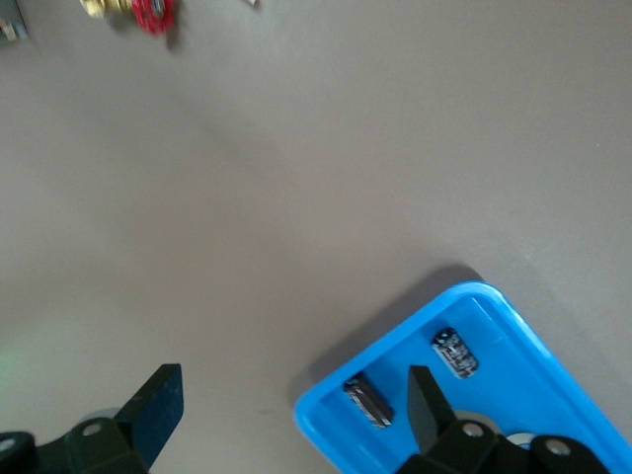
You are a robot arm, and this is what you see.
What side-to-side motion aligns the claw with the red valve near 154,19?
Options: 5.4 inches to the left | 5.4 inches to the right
5.4 inches to the left
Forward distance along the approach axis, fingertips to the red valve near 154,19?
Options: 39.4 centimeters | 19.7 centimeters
19.7 centimeters
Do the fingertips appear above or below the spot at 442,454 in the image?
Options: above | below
above
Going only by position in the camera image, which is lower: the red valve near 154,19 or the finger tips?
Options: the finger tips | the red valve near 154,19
the finger tips
